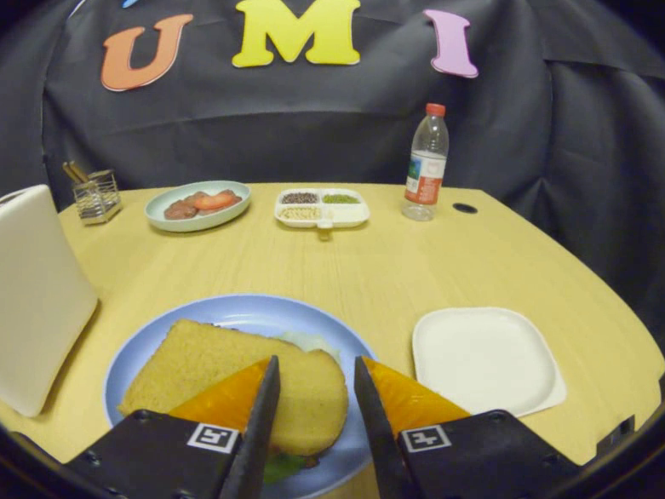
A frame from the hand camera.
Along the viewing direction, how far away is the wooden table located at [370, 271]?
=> I'd say 33.3 centimetres.
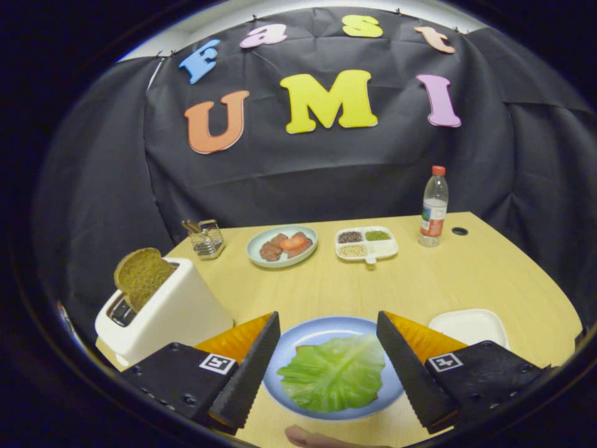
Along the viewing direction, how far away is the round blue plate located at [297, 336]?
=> I'd say 26.7 centimetres.
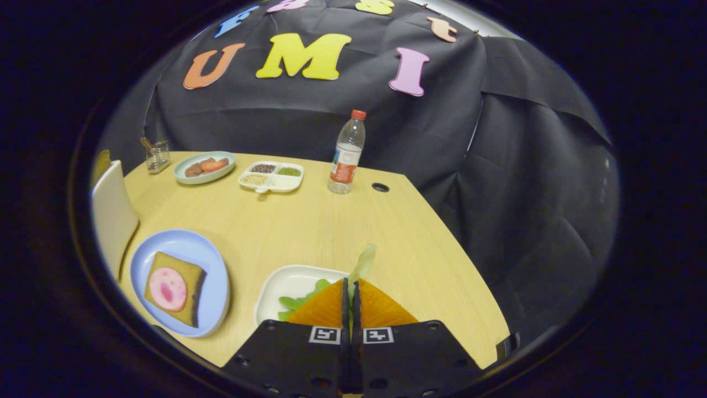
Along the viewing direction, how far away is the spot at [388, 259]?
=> I'd say 29.5 centimetres.
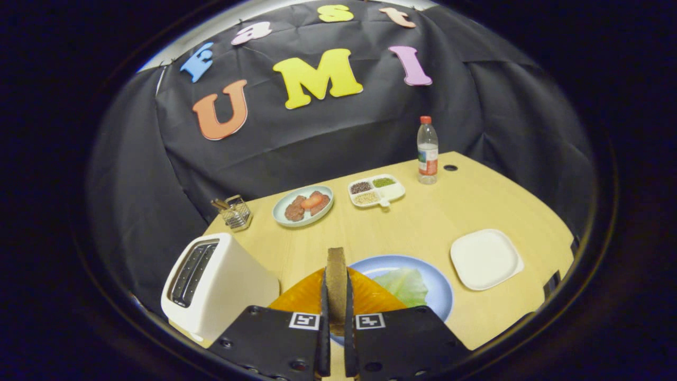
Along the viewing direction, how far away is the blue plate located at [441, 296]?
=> I'd say 17.5 centimetres.
